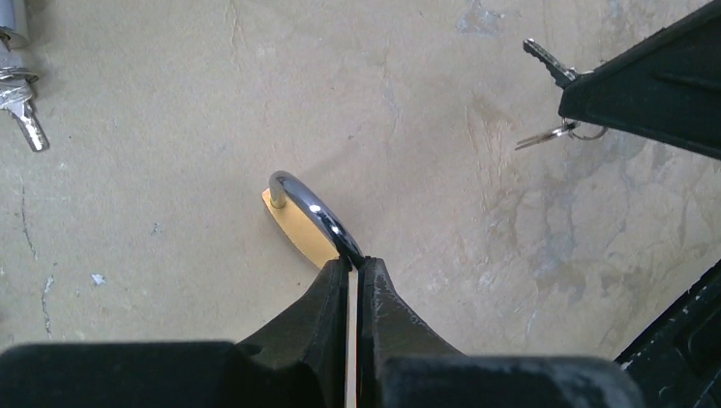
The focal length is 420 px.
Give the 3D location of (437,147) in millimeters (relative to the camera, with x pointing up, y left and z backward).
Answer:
(36, -49, -259)

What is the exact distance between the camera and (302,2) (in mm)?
245

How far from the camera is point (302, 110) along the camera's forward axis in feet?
0.796

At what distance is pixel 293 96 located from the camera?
24.2 centimetres

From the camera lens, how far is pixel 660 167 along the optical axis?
0.967ft

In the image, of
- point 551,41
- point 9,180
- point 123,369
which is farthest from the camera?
point 551,41

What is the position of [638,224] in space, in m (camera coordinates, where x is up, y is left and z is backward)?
(-0.015, -0.201, -0.289)

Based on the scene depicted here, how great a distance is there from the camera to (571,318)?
27.4 centimetres

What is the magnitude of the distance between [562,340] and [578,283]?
0.040m

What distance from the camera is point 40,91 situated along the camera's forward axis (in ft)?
0.707

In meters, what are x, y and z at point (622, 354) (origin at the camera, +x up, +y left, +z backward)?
(-0.106, -0.185, -0.283)

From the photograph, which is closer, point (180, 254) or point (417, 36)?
point (180, 254)

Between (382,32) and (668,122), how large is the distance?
0.537 feet

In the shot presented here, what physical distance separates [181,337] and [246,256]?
0.053 m

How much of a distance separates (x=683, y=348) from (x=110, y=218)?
0.377 meters

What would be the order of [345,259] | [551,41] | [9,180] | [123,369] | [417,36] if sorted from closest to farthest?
[123,369]
[345,259]
[9,180]
[417,36]
[551,41]

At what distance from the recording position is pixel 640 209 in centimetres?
29.0

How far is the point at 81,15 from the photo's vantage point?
22.1cm

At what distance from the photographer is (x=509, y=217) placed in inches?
10.54

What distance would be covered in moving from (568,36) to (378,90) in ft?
0.482

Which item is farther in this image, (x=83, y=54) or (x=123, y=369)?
(x=83, y=54)

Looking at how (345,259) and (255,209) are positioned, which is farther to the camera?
(255,209)

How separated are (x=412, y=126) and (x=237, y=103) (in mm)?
104
